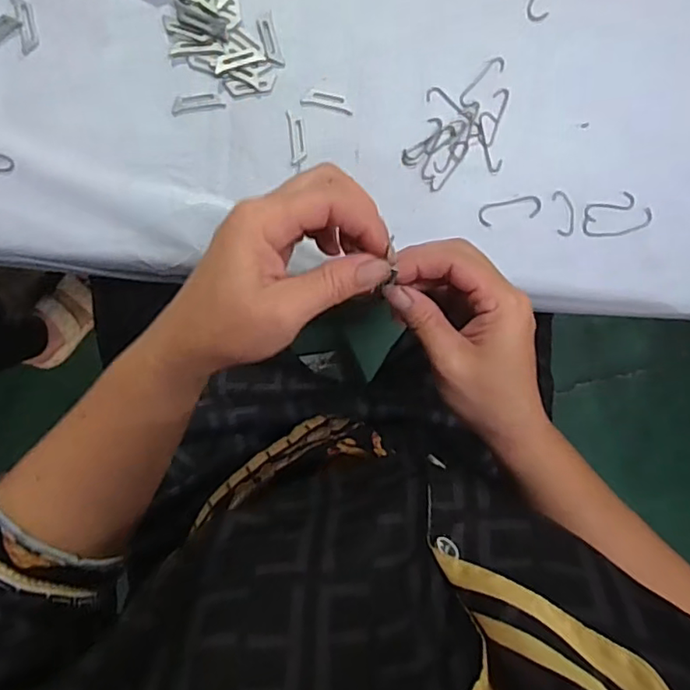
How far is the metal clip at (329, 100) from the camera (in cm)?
39.9
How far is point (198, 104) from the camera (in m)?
0.392
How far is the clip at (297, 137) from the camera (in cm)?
39.9
